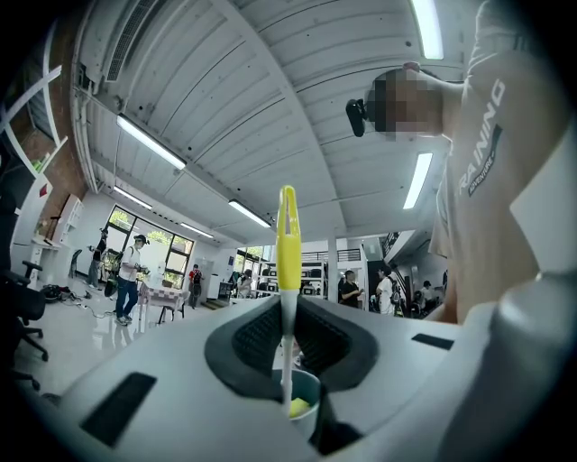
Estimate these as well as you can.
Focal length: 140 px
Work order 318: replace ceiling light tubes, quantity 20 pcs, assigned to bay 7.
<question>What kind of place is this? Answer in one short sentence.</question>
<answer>It is a large indoor workspace with a white ceiling, strip lights and several people.</answer>
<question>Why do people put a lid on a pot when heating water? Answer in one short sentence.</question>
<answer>A lid keeps heat in, so the water boils faster.</answer>
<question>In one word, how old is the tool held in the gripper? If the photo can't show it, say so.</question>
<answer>Unknown</answer>
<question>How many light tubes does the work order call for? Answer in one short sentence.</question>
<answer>The work order calls for 20 pcs.</answer>
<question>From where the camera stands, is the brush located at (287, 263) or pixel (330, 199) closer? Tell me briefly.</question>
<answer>The brush located at (287, 263) sits closer.</answer>
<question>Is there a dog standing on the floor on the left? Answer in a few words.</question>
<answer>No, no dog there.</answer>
